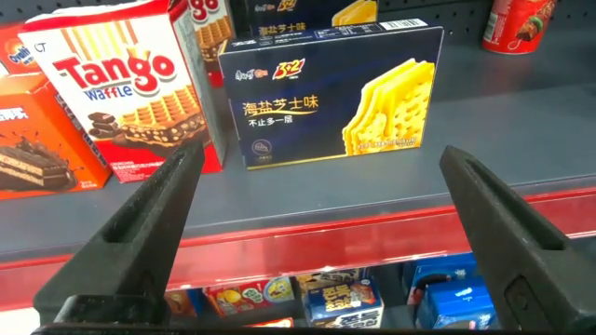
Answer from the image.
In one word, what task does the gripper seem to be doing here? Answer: Picking
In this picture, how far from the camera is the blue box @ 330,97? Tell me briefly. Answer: Close to 22.2 cm.
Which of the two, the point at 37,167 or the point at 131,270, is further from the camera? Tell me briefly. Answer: Looks like the point at 37,167.
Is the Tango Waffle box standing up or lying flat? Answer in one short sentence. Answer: The Tango Waffle box is standing upright.
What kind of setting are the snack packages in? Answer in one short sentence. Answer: They are on dark store-style shelves with a red front edge.
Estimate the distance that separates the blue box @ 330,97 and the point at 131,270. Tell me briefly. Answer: Close to 18.0 cm.
